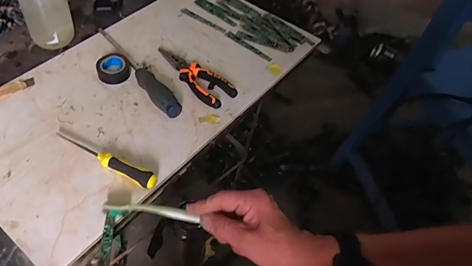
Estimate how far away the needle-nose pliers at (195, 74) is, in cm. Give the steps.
Edge pixels: (158, 49), (236, 96)
Actual size across the view ≈ 14.7 cm
Size in the image = √((236 − 158)² + (96 − 49)²) = 91 px
Focal length ≈ 360 px
Depth = focal length × actual size / size in the image = 360 × 14.7 / 91 = 58.2 cm
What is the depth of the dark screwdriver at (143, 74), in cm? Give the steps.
Edge pixels: (98, 31), (180, 114)
Actual size across the view ≈ 18.7 cm
Size in the image = √((180 − 98)² + (114 − 31)²) = 117 px
Depth = focal length × actual size / size in the image = 360 × 18.7 / 117 = 57.5 cm
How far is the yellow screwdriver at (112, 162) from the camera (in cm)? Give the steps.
Edge pixels: (56, 133), (156, 182)
Actual size across the view ≈ 14.8 cm
Size in the image = √((156 − 56)² + (182 − 133)²) = 111 px
Depth = focal length × actual size / size in the image = 360 × 14.8 / 111 = 48.0 cm
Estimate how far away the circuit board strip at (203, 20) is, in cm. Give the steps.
Edge pixels: (181, 9), (226, 32)
Actual size across the view ≈ 9.3 cm
Size in the image = √((226 − 181)² + (32 − 9)²) = 51 px
Depth = focal length × actual size / size in the image = 360 × 9.3 / 51 = 65.6 cm
